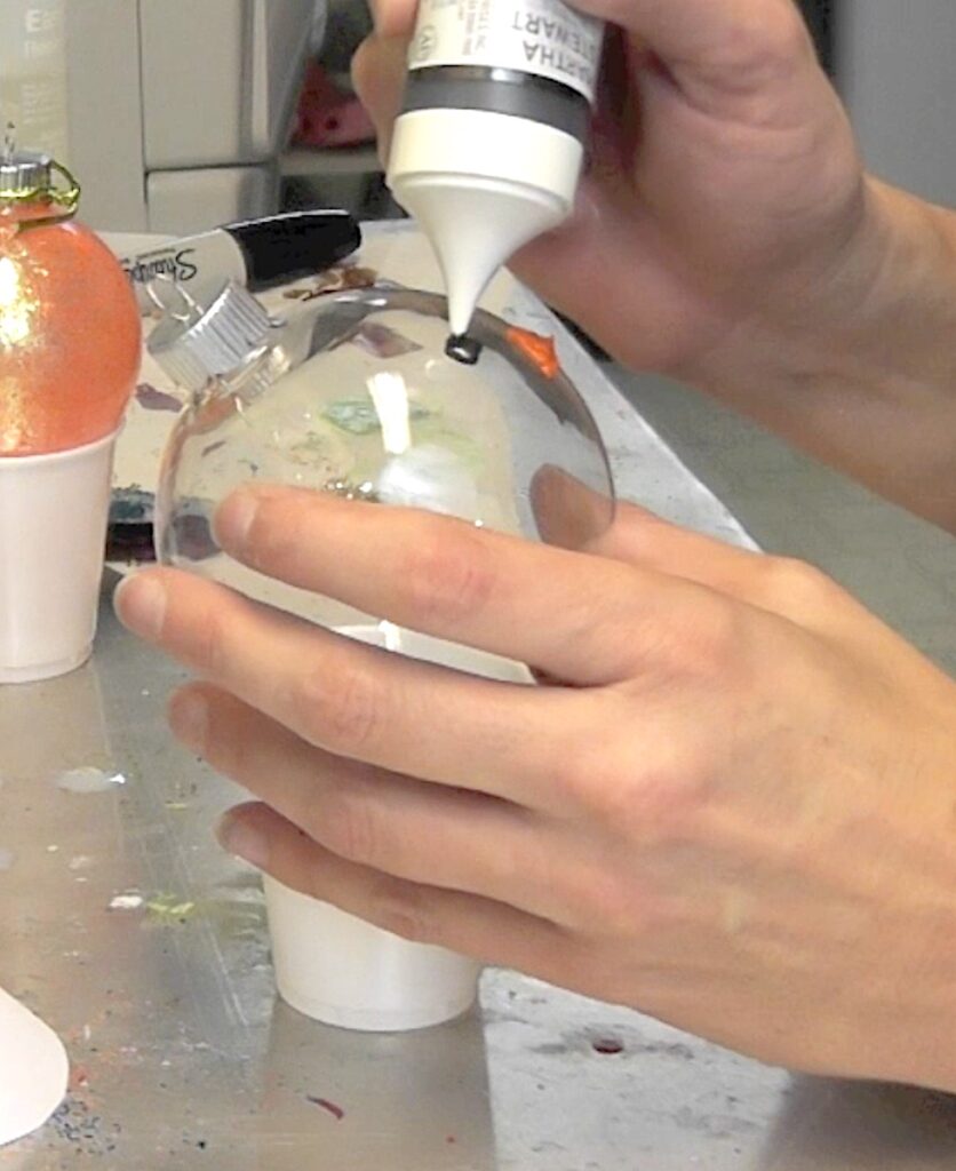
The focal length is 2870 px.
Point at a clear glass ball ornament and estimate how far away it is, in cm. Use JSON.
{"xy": [380, 431], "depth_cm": 51.2}
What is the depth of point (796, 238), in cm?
64.5
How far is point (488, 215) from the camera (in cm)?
48.4
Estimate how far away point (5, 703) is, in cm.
64.8
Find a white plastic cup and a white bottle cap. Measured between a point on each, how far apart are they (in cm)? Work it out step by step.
White plastic cup: pixel (359, 949), depth: about 51.5 cm
White bottle cap: pixel (482, 190), depth: about 48.0 cm
Offset across the image: about 13.3 cm
Depth offset = 51.5 - 48.0 = 3.5 cm
Total distance = sqrt(offset across the image^2 + depth offset^2) = sqrt(13.3^2 + 3.5^2) = 13.8 cm
